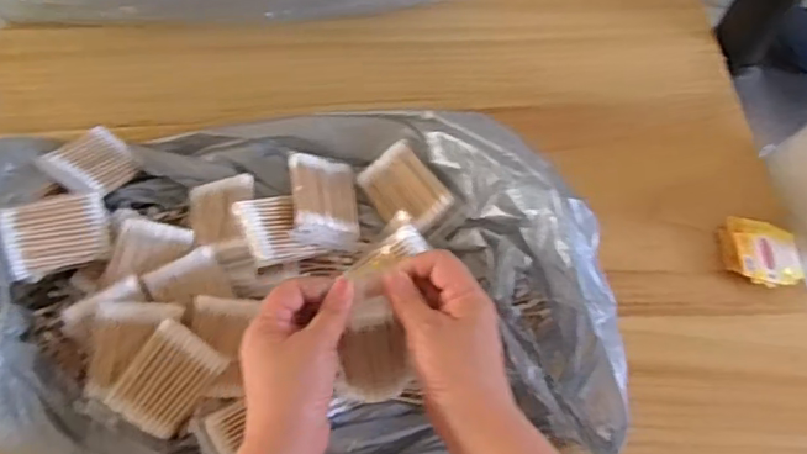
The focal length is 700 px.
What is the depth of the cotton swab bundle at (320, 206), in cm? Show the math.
Edges: (320, 157), (329, 249)
True span ~ 7.8 cm
Apparent span = sqrt((329 - 320)**2 + (249 - 157)**2) = 92 px
Depth = focal length * true span / apparent span = 700 * 7.8 / 92 = 59.3 cm
